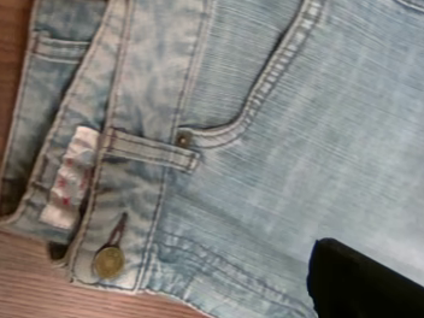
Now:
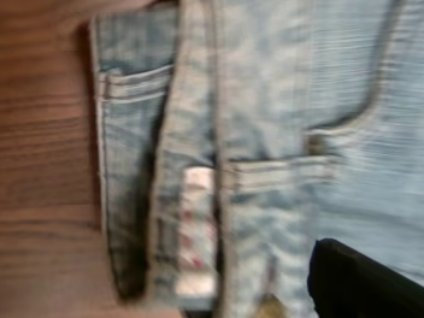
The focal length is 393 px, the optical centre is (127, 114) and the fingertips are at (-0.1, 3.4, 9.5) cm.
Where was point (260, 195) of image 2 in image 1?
[129, 162]
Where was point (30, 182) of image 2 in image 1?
out of view
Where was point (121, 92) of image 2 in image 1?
[44, 50]
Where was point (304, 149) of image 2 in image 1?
[174, 140]
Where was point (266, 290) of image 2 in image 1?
[111, 237]
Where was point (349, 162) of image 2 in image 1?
[206, 161]
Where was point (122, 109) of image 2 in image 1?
[44, 65]
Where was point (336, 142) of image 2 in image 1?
[200, 142]
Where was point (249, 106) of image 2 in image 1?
[138, 91]
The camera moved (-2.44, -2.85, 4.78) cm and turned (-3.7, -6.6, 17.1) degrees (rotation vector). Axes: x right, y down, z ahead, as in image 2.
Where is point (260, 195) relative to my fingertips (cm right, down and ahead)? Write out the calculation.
Match in image 1: (129, 162)
Lens distortion: small
Corrected for the turn = (129, 162) rotated by (3.7, 6.6, -17.1) degrees = (184, 128)
Parallax in x = 184 − 260 = -76 px
Pixels from centre = 184 − 127 = 57 px
Depth = (focal length × move right − pixels from centre × move ahead) / parallax = (393 × (-2.44) − 57 × 4.78) / (-76) = (-958.92 − 272.46) / (-76) = -1231.38 / (-76) = 16.2 cm
Right of the camera = (x − centre x) × depth / focal length = (260 − 127) × 16.2 / 393 = 5.5 cm
Down from the camera = (y − centre y) × depth / focal length = (195 − 114) × 16.2 / 393 = 3.3 cm
From the fingertips = (right, down, depth) − fingertips = (5.5, 3.3, 16.2) − (-0.1, 3.4, 9.5) = (5.6, -0.1, 6.7) cm
Between the fingers? no
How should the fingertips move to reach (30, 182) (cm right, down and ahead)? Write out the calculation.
Match in image 1: out of view, so can't triangulate
Depth by eye ≈ 17.9 cm
Right of the camera = (x − centre x) × depth / focal length = (30 − 127) × 17.9 / 393 = -4.4 cm
Down from the camera = (y − centre y) × depth / focal length = (182 − 114) × 17.9 / 393 = 3.1 cm
From the fingertips = (right, down, depth) − fingertips = (-4.4, 3.1, 17.9) − (-0.1, 3.4, 9.5) = (-4.3, -0.3, 8.4) cm
Between the fingers? no
